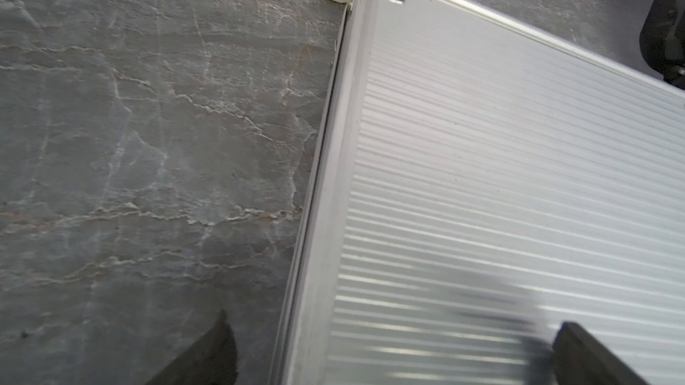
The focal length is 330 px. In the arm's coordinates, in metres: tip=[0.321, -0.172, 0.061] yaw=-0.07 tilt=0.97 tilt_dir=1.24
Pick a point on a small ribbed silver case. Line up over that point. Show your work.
Small ribbed silver case: at (546, 199)
Going straight down, the gripper lands at: (386, 343)
Error right in the image ≈ 0.057 m
Error up in the image ≈ 0.044 m
Image right, in the arm's axes = (cos(yaw), sin(yaw)) = (cos(-0.07), sin(-0.07)) = (0.998, -0.070)
Image up, in the arm's axes = (-sin(yaw), cos(yaw)) = (0.070, 0.998)
Move = error right · image right + error up · image up = 0.057 · (0.998, -0.070) + 0.044 · (0.070, 0.998) = (0.060, 0.040) m
Target = tip + move = (0.321, -0.172) + (0.060, 0.040) = (0.381, -0.132) m
Distance to move = √(0.060² + 0.040²) = 0.072 m
Lined up to begin with (within 0.02 m)? 0.072 ≥ 0.02, so no
